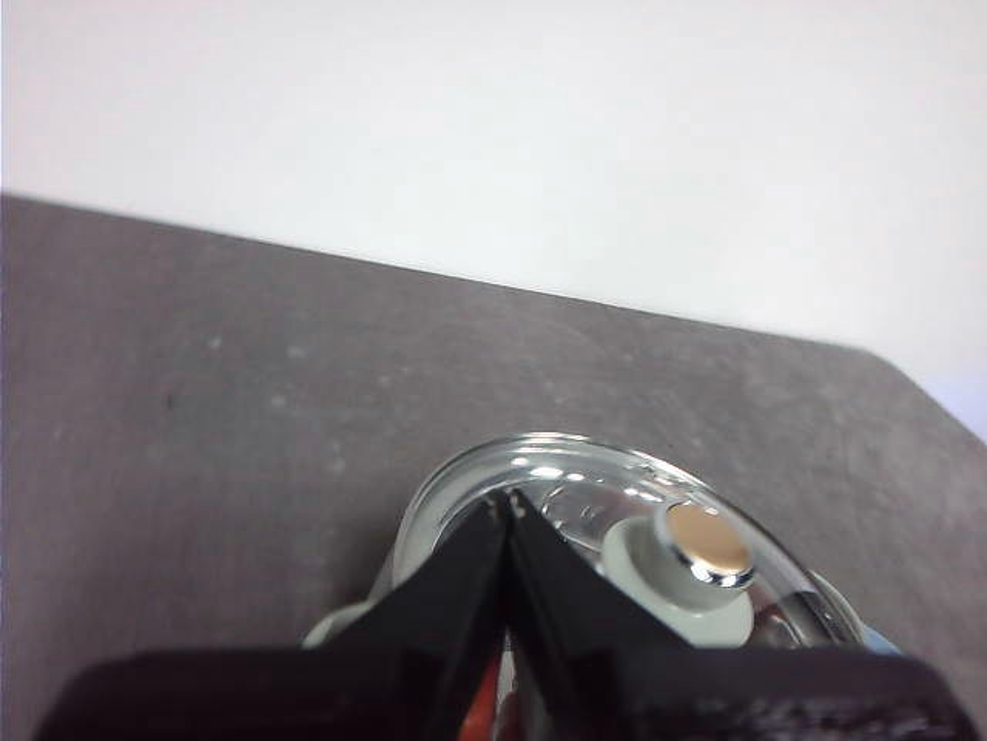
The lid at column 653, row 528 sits 18.5 centimetres from the gripper's fingertips.
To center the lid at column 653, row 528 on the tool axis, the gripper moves 6.1 centimetres right and 9.4 centimetres down.
